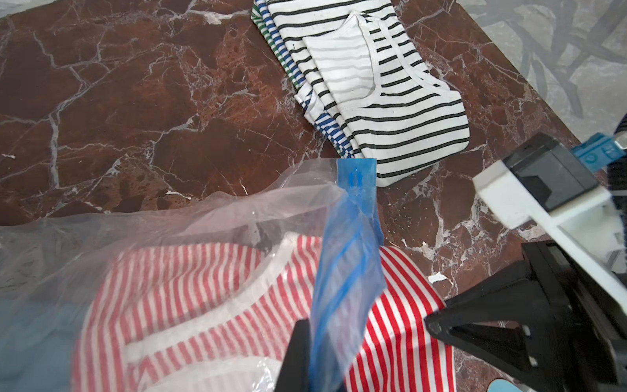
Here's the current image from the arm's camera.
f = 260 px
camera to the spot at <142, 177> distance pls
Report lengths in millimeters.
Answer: 292
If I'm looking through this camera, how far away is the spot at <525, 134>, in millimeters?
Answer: 456
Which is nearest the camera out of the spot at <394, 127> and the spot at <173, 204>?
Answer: spot at <173, 204>
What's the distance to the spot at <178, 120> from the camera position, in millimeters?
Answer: 317
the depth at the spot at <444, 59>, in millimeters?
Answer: 456
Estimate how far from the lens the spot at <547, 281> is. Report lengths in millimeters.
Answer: 165
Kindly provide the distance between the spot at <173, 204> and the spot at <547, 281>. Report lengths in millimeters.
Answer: 327
